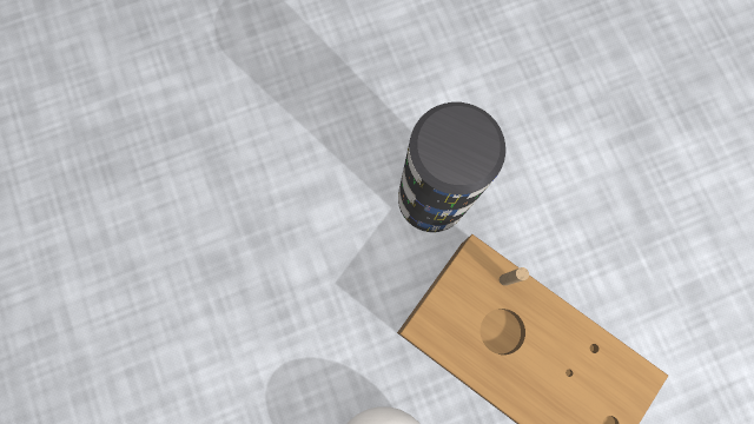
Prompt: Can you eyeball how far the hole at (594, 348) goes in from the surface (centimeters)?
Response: 0.9 cm

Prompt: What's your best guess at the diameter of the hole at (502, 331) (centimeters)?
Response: 3.0 cm

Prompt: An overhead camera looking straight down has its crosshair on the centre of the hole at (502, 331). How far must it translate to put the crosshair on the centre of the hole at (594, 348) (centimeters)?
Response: 6.1 cm

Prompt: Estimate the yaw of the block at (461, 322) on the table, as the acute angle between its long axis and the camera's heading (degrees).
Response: 57 degrees

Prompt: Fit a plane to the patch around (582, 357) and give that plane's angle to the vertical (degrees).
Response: 90 degrees

